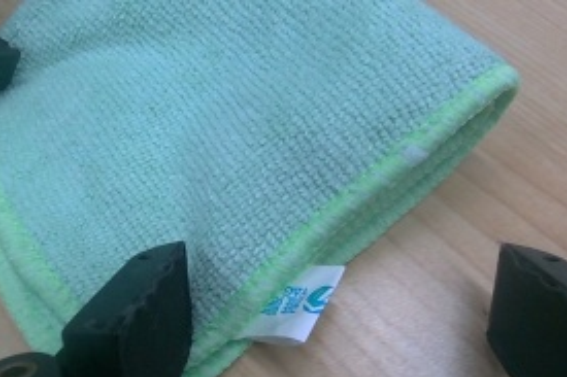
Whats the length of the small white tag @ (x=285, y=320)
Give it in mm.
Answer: 20 mm
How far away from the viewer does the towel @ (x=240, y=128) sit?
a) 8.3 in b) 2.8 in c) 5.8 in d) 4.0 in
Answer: d) 4.0 in
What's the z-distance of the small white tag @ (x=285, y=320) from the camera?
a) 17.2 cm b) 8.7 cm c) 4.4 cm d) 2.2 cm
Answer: b) 8.7 cm
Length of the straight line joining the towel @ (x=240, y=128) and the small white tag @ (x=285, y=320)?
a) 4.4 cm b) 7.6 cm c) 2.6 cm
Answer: a) 4.4 cm
